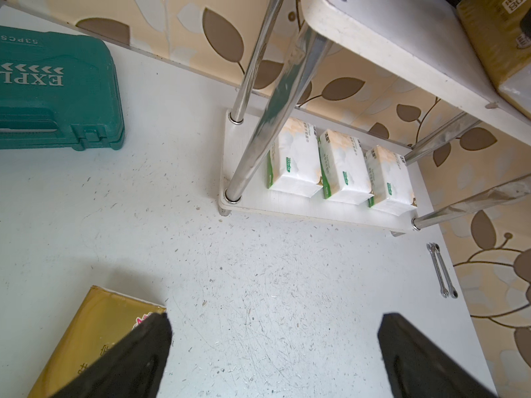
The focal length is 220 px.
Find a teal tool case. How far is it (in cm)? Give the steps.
Location: (38, 93)
Endpoints: (41, 32), (41, 147)
Span in pixels = 147 − 32 = 115 px
True span ≈ 17.9 cm
Distance = focal length × true span ÷ span in pixels = 220 × 17.9 ÷ 115 = 34.2 cm
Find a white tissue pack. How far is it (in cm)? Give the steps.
Location: (293, 156)
Endpoints: (292, 117), (295, 194)
Span in pixels = √((295 − 292)² + (194 − 117)²) = 77 px
True span ≈ 13.5 cm
Distance = focal length × true span ÷ span in pixels = 220 × 13.5 ÷ 77 = 38.6 cm
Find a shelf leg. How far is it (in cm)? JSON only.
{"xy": [311, 48], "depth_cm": 16.1}
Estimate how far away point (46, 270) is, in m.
0.290
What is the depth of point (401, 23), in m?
0.172
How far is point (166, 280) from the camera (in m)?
0.341
